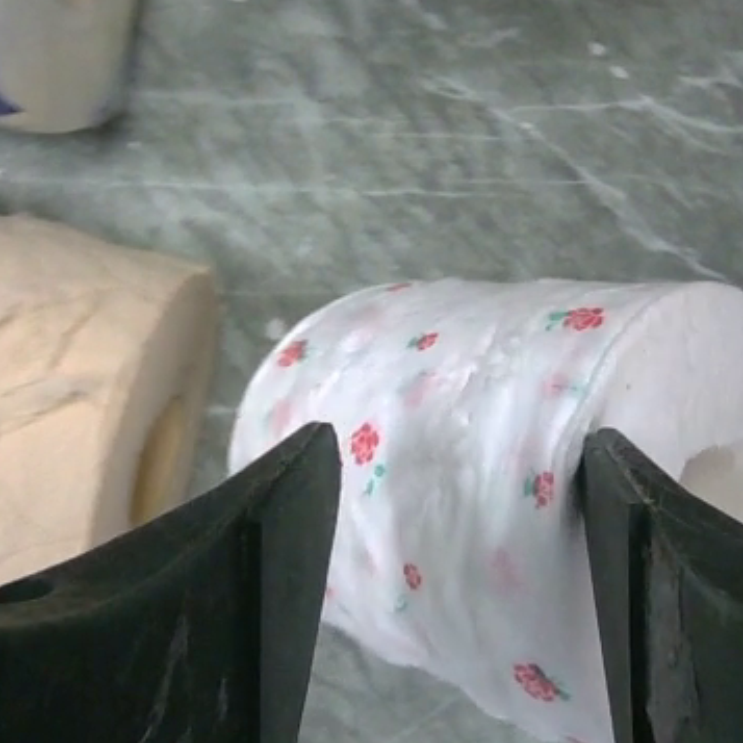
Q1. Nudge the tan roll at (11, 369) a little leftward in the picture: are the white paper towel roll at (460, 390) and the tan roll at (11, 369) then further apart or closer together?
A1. further apart

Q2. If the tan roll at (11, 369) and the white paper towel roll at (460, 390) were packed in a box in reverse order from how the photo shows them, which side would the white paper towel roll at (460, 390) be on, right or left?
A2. left

